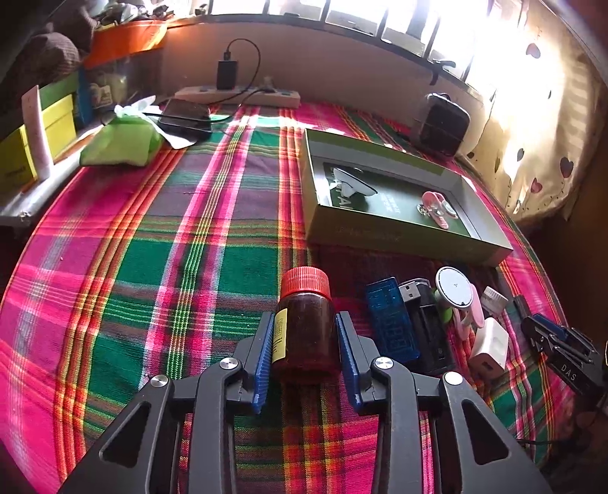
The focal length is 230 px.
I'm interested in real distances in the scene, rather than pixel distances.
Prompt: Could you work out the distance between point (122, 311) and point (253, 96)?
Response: 43.3 centimetres

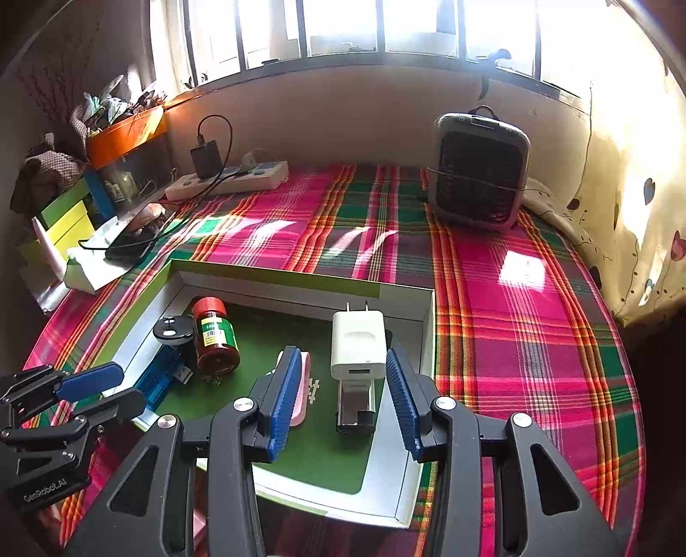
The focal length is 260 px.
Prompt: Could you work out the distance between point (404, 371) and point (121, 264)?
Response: 38.3 centimetres

